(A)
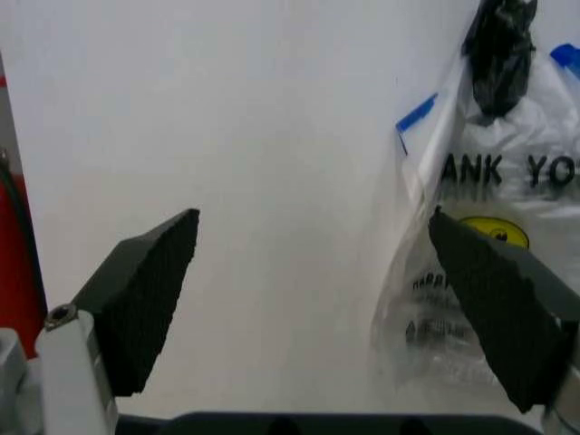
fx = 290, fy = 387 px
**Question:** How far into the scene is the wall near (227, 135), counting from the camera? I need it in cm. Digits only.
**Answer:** 48.1

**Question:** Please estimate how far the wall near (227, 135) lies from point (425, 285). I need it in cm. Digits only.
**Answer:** 37.4

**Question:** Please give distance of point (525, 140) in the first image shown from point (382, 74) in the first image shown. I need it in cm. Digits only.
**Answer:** 20.7

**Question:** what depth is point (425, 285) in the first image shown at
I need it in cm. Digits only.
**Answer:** 48.3

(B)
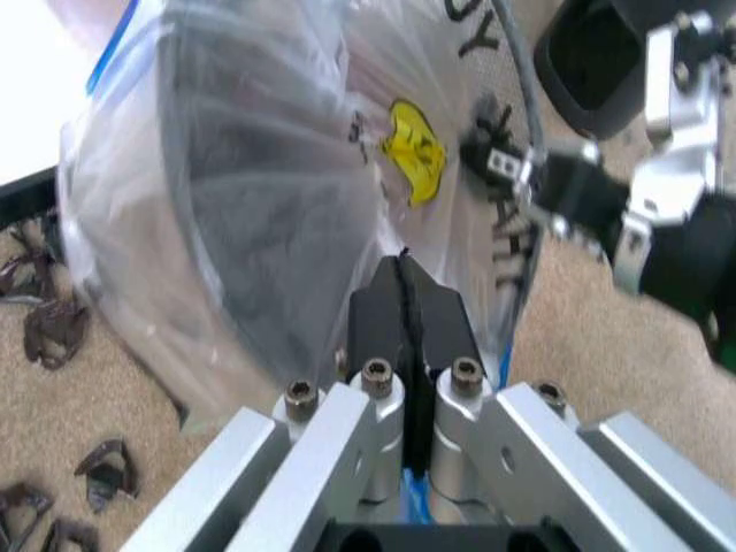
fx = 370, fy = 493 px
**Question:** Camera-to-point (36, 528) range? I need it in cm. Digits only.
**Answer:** 39.5

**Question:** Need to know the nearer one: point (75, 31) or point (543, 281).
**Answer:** point (75, 31)

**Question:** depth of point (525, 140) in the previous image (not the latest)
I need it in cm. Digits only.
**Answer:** 40.6

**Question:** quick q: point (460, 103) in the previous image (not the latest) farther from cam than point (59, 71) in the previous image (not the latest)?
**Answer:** Nope

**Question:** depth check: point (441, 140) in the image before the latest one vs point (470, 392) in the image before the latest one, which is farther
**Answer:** point (470, 392) in the image before the latest one

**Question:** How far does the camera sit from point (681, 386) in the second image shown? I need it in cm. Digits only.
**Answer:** 64.7

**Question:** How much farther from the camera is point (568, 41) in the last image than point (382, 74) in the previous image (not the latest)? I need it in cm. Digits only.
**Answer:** 30.5

